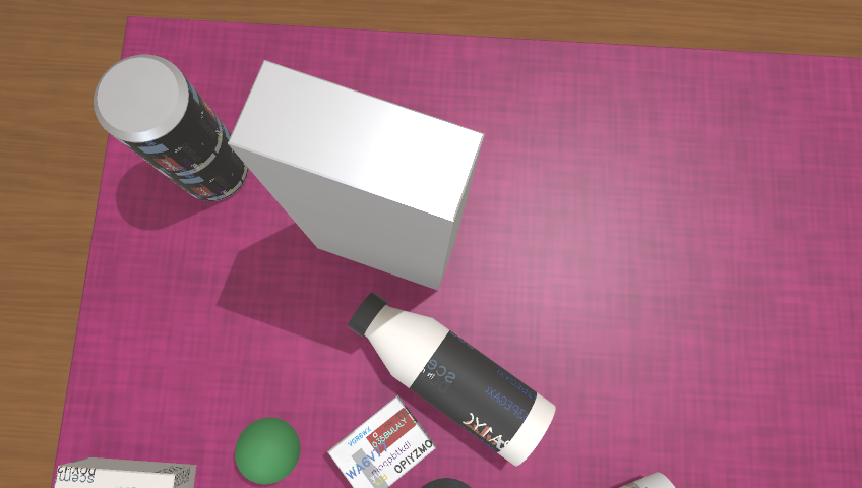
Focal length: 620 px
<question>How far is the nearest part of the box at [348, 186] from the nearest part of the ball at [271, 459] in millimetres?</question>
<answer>about 121mm</answer>
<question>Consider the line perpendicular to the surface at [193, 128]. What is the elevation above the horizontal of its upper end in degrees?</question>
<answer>about 0 deg</answer>
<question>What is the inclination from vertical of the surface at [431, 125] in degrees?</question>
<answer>about 90 deg</answer>
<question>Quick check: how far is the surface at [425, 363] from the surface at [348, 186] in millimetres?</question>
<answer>about 189mm</answer>
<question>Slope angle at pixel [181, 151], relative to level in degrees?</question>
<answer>about 90 deg</answer>
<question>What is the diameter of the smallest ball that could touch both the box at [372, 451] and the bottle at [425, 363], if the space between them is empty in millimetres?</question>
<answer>about 9mm</answer>
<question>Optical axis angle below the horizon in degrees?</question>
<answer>about 79 deg</answer>
